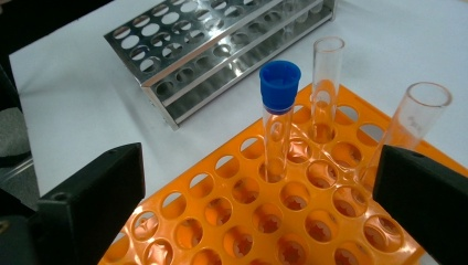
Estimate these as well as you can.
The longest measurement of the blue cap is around 0.022 m.
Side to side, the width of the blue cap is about 0.014 m.
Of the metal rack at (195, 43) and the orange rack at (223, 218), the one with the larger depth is the metal rack.
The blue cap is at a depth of 0.096 m.
